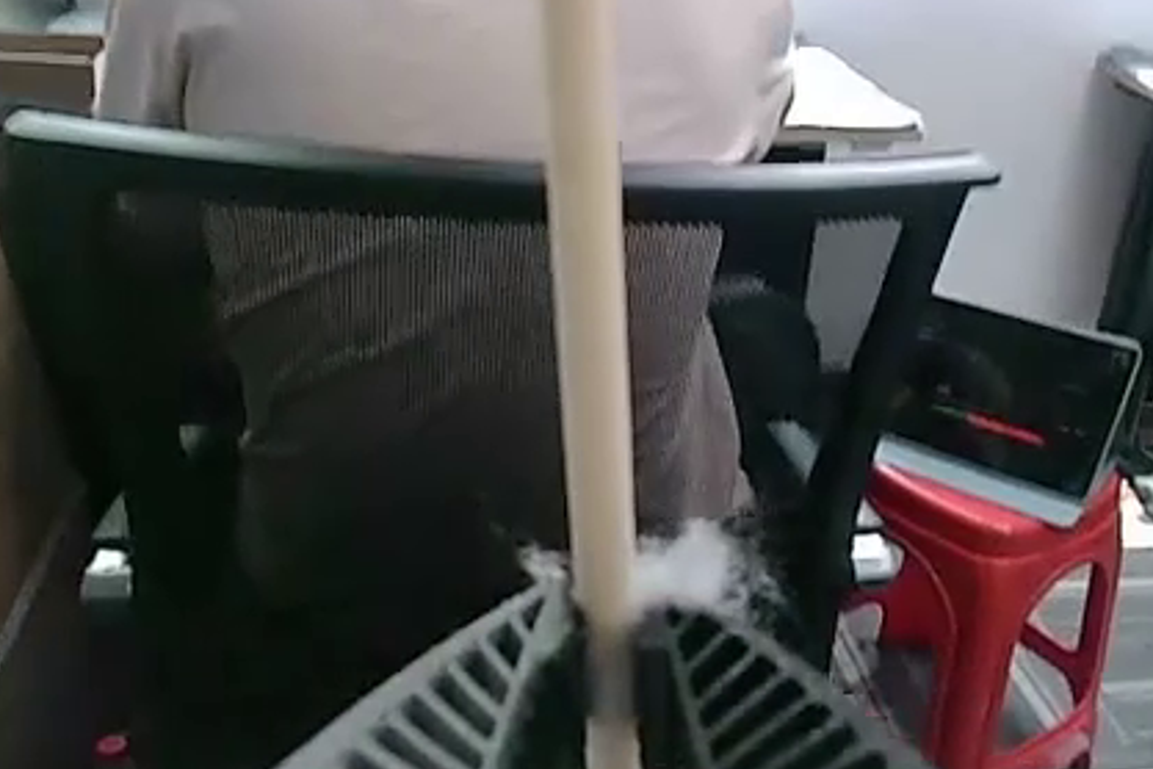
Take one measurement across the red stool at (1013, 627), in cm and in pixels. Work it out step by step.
Physical size ~ 27.1 cm
Edge pixels: (882, 622), (1108, 632)
Apparent size = sqrt((1108 - 882)**2 + (632 - 622)**2) = 226 px
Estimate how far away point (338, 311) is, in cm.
67.6
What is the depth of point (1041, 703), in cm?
165.1
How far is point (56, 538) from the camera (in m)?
1.379
